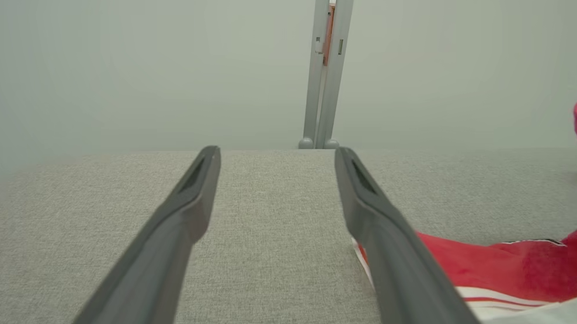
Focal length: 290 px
* **point (210, 159) z-depth:** 95 millimetres
* **point (75, 304) ↔ point (210, 159) distance:** 213 millimetres
* **measured depth of point (462, 201):** 354 millimetres
* **farther from camera (point (173, 147) vs point (376, 157)):** Point (173, 147)
* **point (534, 98) depth:** 794 millimetres
* **proximity winner point (75, 304) vs point (291, 215):** Point (75, 304)
* **estimated 3D distance, point (173, 147) to point (376, 157):** 530 millimetres
